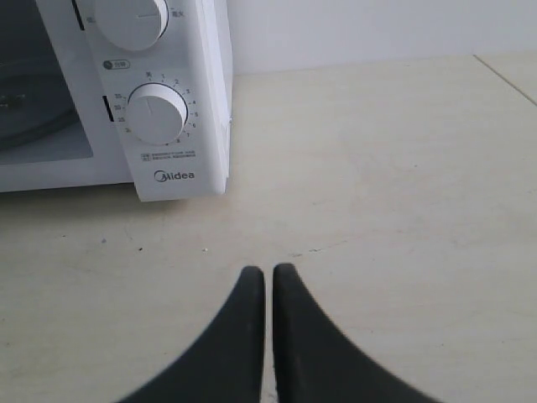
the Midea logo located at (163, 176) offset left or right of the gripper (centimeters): left 9
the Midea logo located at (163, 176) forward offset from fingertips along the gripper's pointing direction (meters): 0.25
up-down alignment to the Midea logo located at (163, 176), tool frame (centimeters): down 5
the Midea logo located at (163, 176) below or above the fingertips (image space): above
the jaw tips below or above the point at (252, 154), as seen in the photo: below
